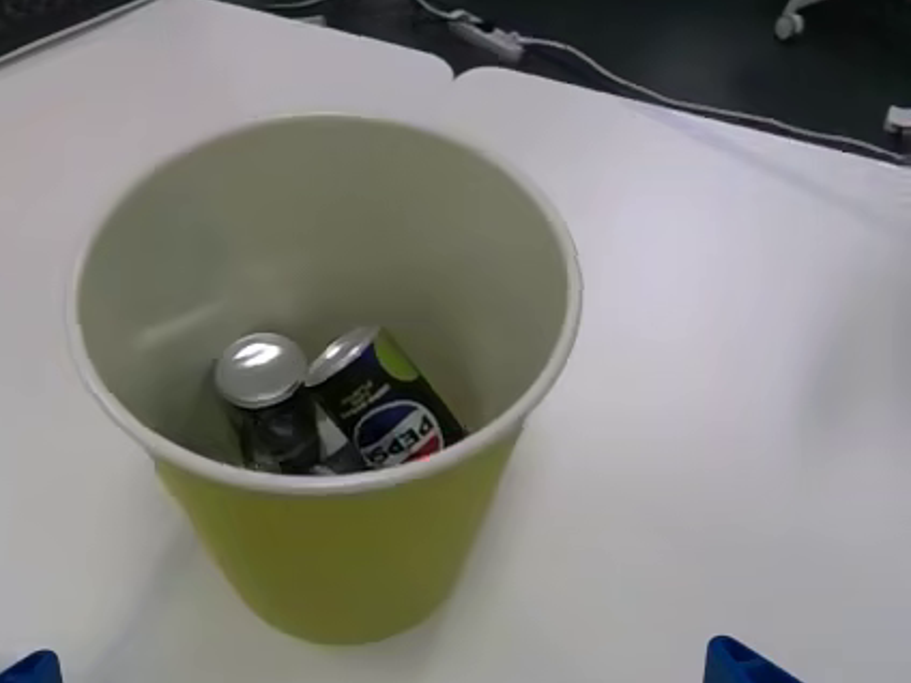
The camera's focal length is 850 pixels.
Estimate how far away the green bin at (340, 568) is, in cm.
39.5
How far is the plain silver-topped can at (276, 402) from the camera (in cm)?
46.5
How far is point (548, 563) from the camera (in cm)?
52.2
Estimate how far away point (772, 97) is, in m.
2.121
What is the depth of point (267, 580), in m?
0.395
